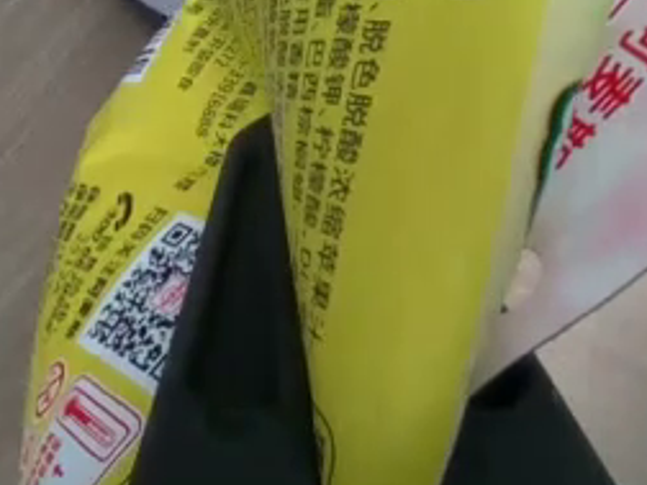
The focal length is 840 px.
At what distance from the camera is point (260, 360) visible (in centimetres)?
8.3

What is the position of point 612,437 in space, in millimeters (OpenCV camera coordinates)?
(144, 98, 443)

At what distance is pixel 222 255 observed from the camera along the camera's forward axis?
9.3 centimetres

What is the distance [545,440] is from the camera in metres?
0.08

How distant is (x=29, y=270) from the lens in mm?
289

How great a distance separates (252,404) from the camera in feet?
0.26

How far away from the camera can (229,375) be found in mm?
82

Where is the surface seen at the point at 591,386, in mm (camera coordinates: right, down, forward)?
(139, 75, 457)

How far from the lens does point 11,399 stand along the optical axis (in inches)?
12.34

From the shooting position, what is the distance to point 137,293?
119 mm

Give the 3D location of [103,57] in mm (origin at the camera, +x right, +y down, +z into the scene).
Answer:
(-74, -62, 271)

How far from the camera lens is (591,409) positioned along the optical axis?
0.45 meters
